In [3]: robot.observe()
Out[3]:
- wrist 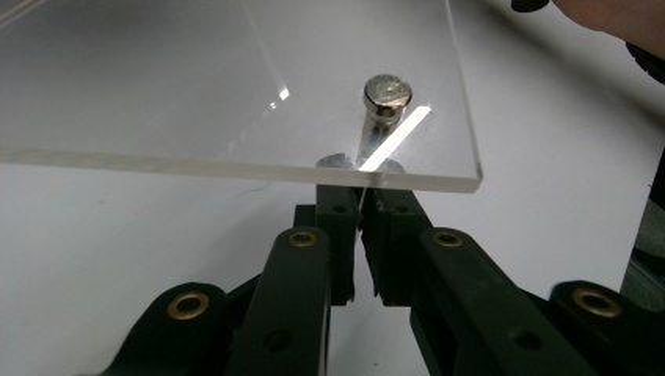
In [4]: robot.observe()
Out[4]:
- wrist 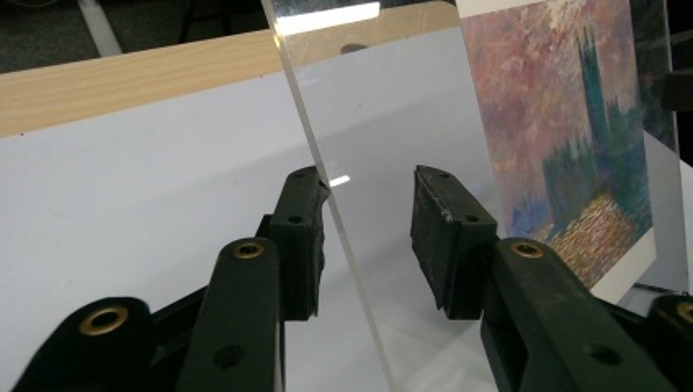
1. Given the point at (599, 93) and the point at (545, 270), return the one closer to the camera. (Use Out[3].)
point at (545, 270)
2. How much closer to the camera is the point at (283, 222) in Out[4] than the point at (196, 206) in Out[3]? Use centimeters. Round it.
5
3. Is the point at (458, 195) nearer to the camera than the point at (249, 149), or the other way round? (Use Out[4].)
point at (458, 195)
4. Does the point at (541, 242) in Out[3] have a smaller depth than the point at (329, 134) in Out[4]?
no
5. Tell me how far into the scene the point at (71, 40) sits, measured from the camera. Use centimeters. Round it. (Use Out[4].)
119
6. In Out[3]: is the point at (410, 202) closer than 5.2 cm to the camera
no
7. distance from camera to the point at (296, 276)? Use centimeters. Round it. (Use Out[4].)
8
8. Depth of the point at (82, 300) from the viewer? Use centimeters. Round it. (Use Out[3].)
10
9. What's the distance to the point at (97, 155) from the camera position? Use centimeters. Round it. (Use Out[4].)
27
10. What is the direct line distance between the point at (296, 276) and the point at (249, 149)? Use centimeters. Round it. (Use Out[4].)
24
